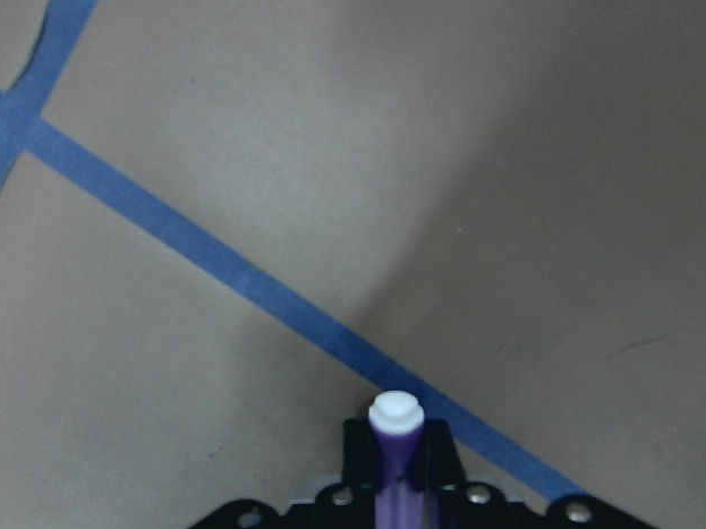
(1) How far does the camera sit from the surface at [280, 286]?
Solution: 0.147 m.
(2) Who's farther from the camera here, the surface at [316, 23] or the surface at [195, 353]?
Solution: The surface at [195, 353].
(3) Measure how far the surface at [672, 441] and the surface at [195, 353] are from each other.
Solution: 0.145 m.
